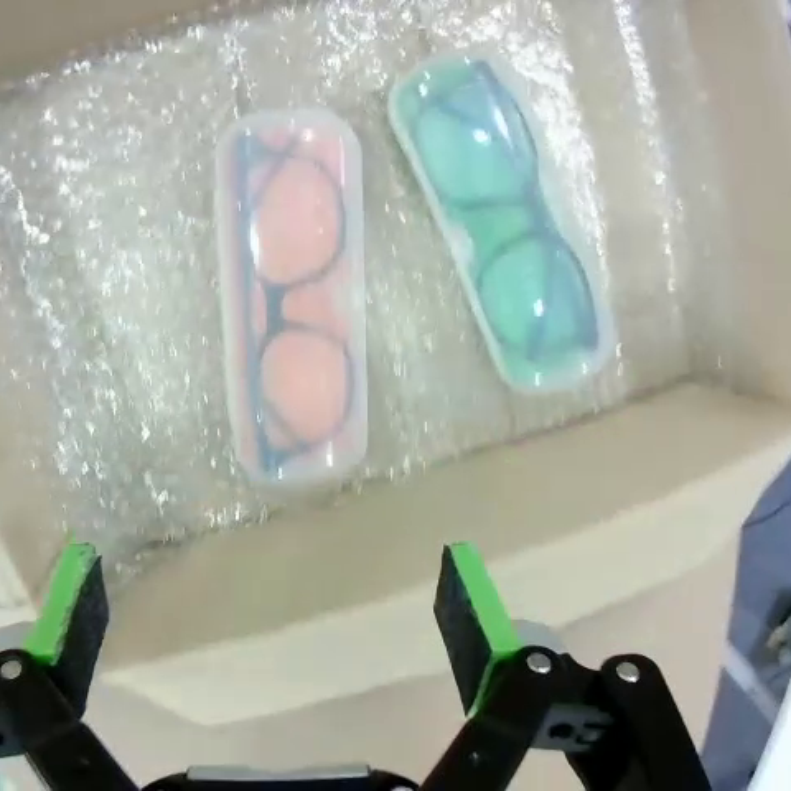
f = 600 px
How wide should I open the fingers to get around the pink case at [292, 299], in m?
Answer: 0.065 m wide.
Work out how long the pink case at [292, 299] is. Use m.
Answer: Roughly 0.179 m at its longest.
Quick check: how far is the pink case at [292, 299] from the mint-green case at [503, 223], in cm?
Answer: Somewhere around 10.1 cm.
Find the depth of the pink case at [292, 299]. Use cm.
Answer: About 27.0 cm from the camera.
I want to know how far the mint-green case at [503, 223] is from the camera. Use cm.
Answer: Looks like 24.3 cm.
